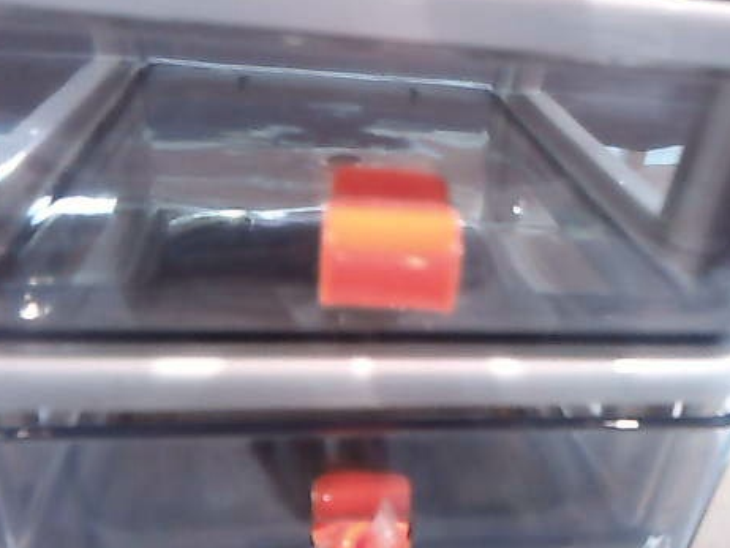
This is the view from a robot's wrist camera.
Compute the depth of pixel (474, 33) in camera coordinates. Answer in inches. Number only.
3.3

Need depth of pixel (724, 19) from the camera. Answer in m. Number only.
0.084

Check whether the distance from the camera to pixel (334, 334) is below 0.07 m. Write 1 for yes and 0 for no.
0

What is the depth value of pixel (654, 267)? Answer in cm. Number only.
11.4

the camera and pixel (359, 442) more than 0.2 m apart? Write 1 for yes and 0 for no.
0

